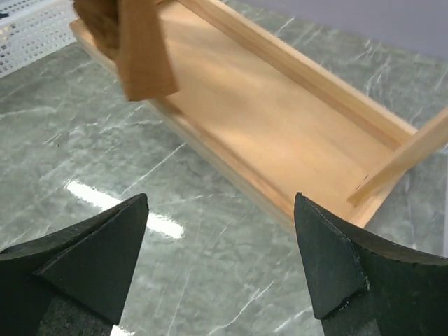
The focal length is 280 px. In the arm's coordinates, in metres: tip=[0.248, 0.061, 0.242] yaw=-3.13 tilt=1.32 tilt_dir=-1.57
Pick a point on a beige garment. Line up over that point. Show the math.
Beige garment: at (124, 27)
Where the gripper would land: (226, 258)
Gap right in the picture: about -0.098 m
Gap up in the picture: about 0.191 m
Picture right, in the arm's axes = (cos(yaw), sin(yaw)) = (cos(-3.13), sin(-3.13)) = (-1.000, -0.012)
Picture up, in the arm's axes = (-sin(yaw), cos(yaw)) = (0.012, -1.000)
Move = gap right * picture right + gap up * picture up = -0.098 * (-1.000, -0.012) + 0.191 * (0.012, -1.000) = (0.100, -0.190) m
Goal = tip + move = (0.248, 0.061) + (0.100, -0.190) = (0.348, -0.129) m
Distance to move = sqrt(0.100^2 + (-0.190)^2) = 0.215 m
Already lined up (within 0.02 m)? 0.215 >= 0.02, so no
